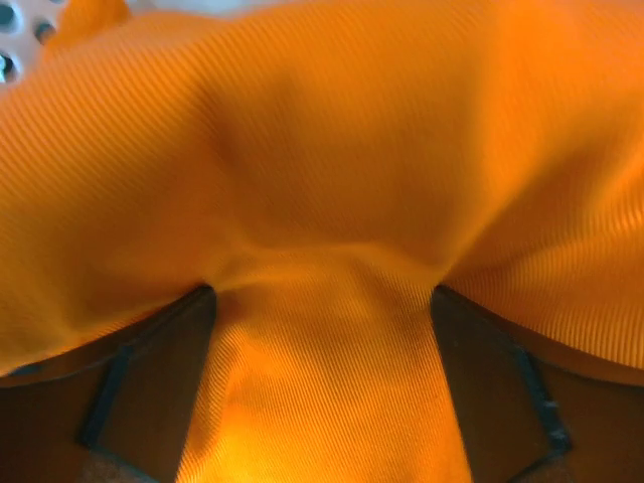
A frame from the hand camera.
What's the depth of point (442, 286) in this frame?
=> It's 14.2 cm away.
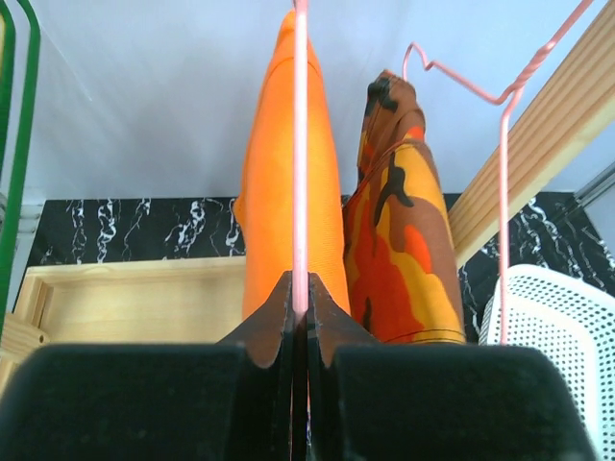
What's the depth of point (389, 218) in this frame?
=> It's 33.2 cm away.
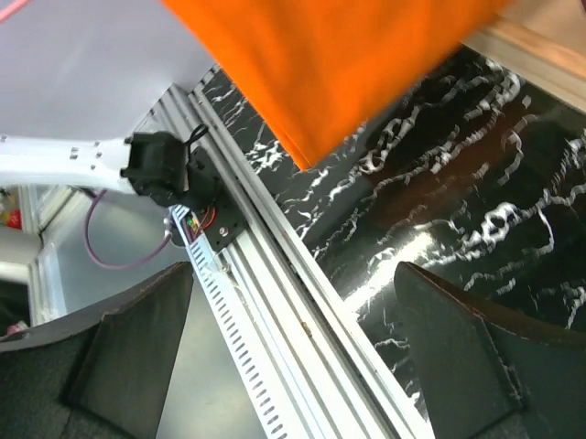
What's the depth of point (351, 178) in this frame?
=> It's 45.8 cm away.
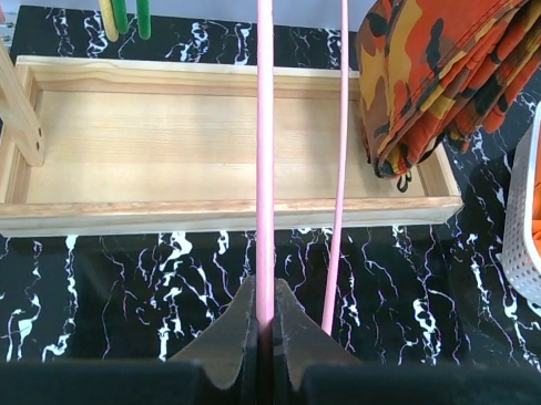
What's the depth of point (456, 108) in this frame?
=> It's 41.5 cm away.
